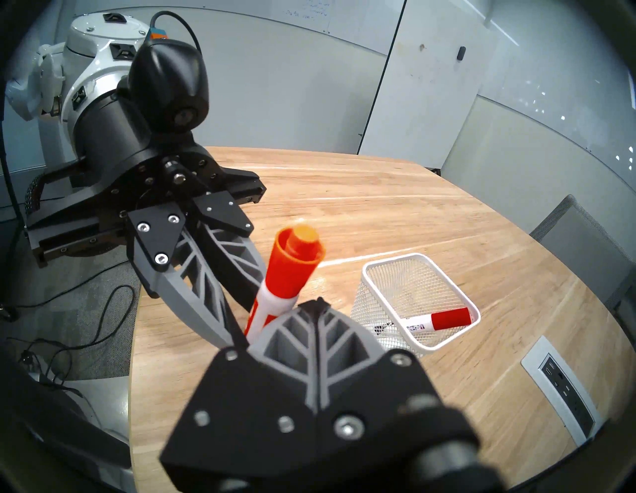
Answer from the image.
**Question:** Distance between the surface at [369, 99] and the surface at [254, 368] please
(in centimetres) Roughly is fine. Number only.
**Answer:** 243

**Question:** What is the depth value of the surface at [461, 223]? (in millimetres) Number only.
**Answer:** 639

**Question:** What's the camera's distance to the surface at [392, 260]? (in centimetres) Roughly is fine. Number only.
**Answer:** 25

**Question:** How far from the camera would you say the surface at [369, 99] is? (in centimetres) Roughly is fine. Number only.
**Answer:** 206

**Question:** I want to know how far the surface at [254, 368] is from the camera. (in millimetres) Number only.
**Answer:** 68

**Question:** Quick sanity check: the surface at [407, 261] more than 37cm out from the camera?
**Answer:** No.

